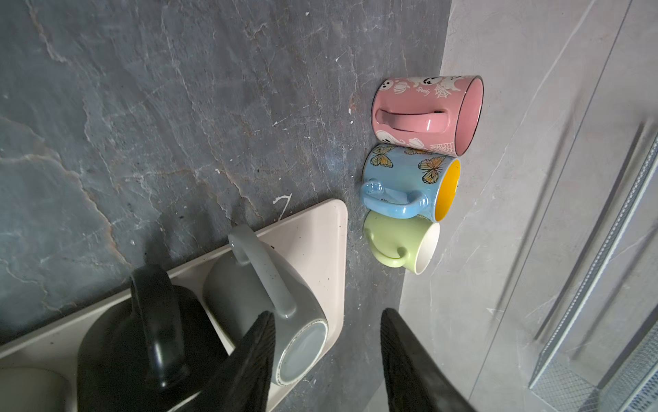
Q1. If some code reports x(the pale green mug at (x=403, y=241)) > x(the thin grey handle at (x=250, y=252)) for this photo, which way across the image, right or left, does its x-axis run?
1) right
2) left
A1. 1

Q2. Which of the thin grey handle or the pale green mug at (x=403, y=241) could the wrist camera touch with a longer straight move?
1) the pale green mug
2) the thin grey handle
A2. 1

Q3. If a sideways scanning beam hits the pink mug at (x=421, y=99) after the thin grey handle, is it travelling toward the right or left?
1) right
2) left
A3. 1

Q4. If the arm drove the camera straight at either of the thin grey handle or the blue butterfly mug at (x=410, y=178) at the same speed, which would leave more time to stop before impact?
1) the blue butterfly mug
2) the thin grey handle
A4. 1

